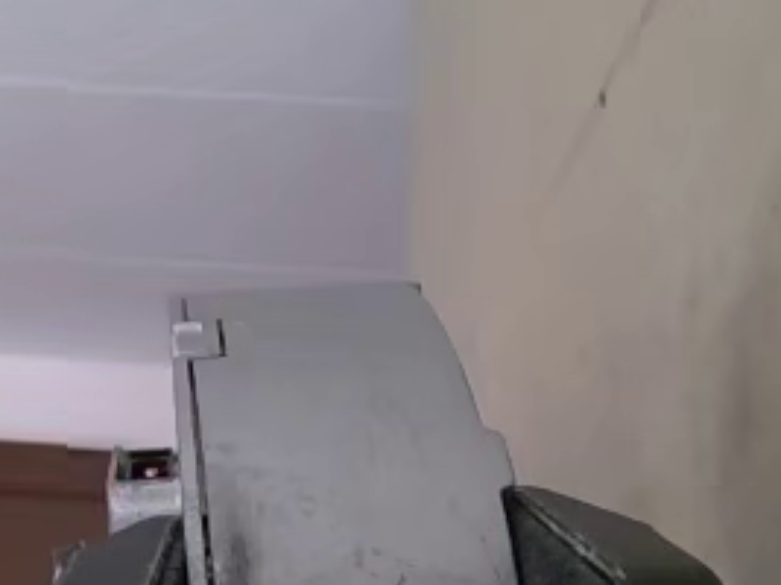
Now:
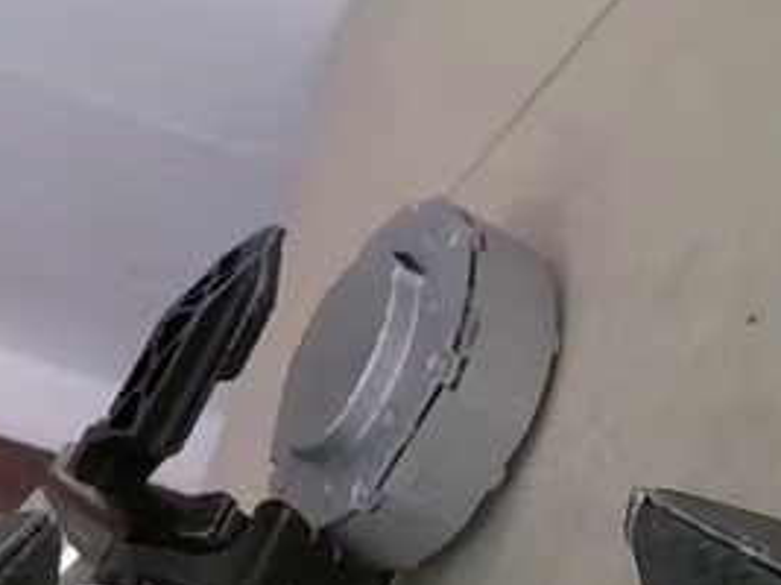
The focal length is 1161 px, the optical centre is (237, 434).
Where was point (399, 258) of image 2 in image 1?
moved
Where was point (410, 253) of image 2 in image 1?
moved
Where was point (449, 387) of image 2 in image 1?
moved
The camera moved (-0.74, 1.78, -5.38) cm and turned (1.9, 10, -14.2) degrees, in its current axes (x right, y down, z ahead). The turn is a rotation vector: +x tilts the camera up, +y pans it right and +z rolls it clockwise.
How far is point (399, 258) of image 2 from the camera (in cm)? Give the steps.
Same point in image 1: it moved, so can't triangulate
Depth by eye ≈ 28.0 cm
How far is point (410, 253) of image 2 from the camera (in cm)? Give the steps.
Same point in image 1: it moved, so can't triangulate
Depth by eye ≈ 28.2 cm
